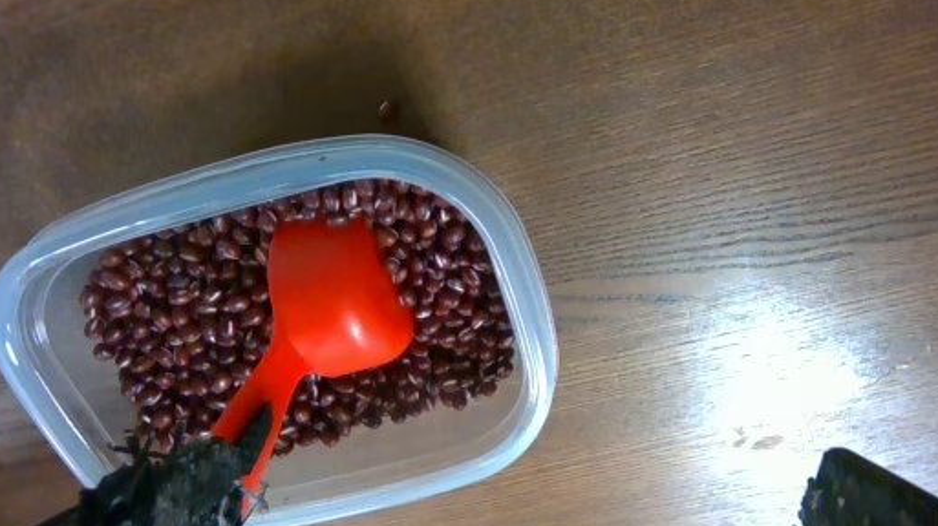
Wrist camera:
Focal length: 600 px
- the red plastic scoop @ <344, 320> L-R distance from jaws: left by 5.8 centimeters
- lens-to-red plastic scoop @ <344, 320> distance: 18.3 centimeters
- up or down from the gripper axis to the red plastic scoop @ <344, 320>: down
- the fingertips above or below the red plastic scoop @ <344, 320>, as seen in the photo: below
